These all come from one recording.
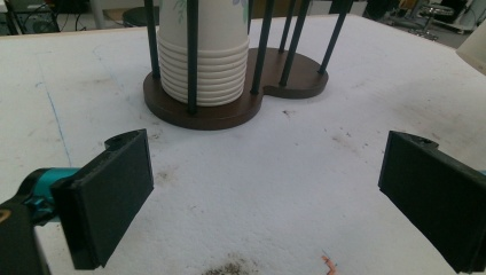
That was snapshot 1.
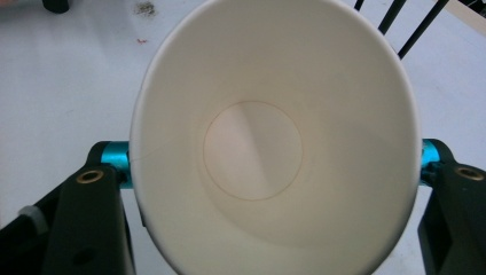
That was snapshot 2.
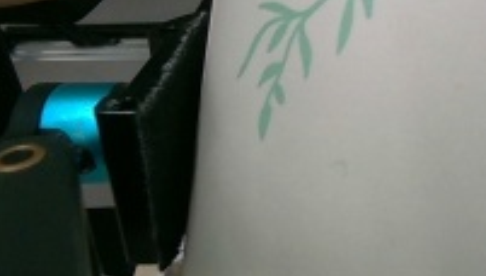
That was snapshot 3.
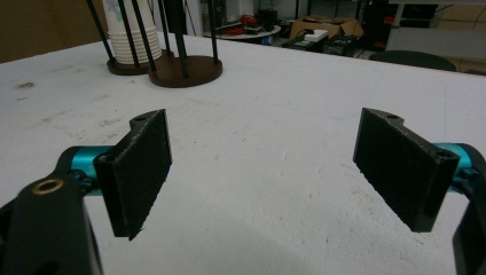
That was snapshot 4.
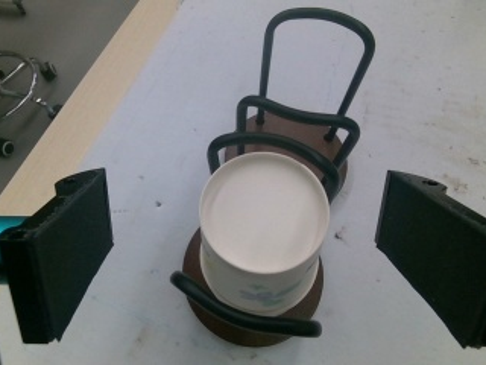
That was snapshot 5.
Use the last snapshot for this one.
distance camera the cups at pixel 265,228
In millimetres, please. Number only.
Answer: 134
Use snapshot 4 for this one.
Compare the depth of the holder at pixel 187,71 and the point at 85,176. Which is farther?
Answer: holder at pixel 187,71
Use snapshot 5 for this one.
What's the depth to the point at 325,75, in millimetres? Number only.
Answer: 353
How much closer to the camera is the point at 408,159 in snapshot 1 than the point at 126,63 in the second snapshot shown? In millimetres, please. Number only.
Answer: 165
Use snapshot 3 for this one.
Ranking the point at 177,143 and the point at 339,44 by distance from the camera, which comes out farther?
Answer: point at 177,143
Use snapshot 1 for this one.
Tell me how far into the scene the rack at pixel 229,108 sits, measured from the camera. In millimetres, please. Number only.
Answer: 205
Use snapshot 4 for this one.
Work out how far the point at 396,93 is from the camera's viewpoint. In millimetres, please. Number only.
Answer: 287
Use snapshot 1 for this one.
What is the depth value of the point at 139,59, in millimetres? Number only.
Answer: 276
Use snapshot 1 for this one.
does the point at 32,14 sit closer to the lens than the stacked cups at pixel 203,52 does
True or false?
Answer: false
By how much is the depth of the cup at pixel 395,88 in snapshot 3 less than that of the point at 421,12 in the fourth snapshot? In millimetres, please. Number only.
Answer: 2067
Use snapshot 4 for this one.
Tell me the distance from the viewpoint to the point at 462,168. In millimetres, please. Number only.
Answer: 72
